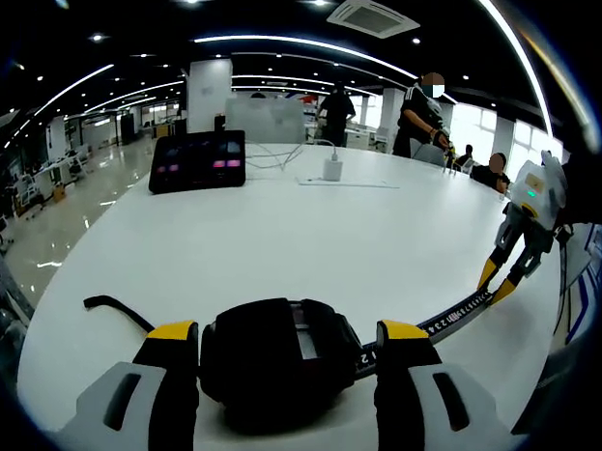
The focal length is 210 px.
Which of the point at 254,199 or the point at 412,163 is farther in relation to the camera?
the point at 412,163

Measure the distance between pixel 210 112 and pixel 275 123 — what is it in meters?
4.207

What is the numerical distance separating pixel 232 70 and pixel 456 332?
579.5 cm

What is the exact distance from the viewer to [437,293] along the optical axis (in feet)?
0.686

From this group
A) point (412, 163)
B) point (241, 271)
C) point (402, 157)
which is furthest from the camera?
point (402, 157)

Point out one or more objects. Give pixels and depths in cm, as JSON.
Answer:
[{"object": "blade", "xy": [454, 315], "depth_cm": 16.3}, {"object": "black tape measure case", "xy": [278, 357], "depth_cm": 6.7}]

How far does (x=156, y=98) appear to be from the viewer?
3759mm

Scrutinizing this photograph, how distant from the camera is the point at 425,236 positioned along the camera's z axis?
0.330 m

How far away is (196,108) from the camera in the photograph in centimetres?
385.1

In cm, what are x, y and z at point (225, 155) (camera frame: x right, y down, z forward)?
(-17.3, -16.2, 43.2)

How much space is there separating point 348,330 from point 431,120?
5.549 ft

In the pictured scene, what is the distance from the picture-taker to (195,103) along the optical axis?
3.785 meters

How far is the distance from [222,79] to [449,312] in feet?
17.964

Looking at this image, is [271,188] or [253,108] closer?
[271,188]

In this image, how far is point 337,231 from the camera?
0.315 meters

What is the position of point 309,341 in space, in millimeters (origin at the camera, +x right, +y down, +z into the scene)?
(4, 47, 74)

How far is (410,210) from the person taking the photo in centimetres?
42.7

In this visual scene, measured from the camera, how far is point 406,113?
123.5 cm
